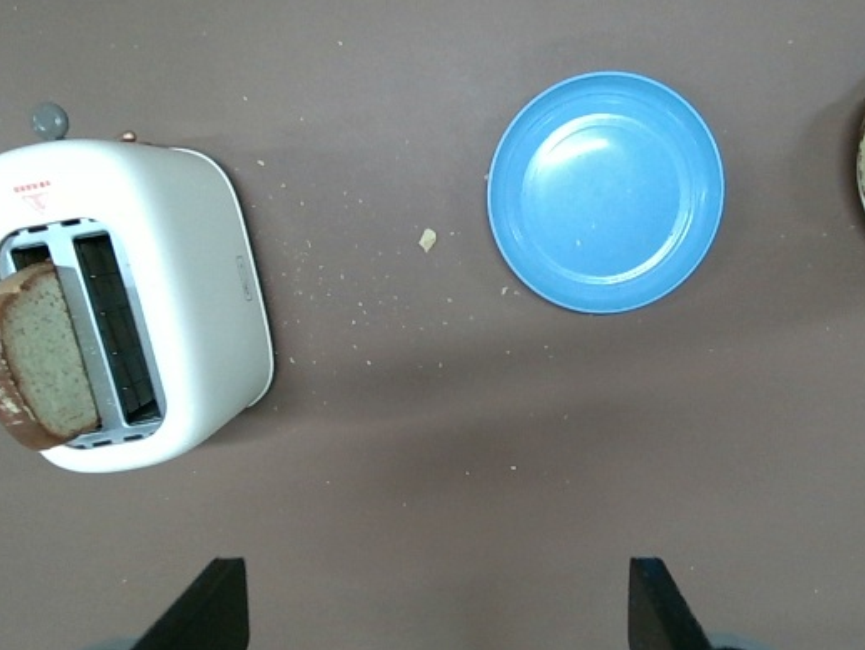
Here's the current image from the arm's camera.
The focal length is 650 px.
Moving the blue plate at (607, 176) over to the bread slice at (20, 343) requires a horizontal shift in the frame to the left.
To be horizontally centred in the photo, the toaster would need to move right.
Pushing the blue plate at (607, 176) to the bread slice moves it, in depth from the camera, closer
The way the bread slice must go, vertically in the frame, to land at the toaster is up.
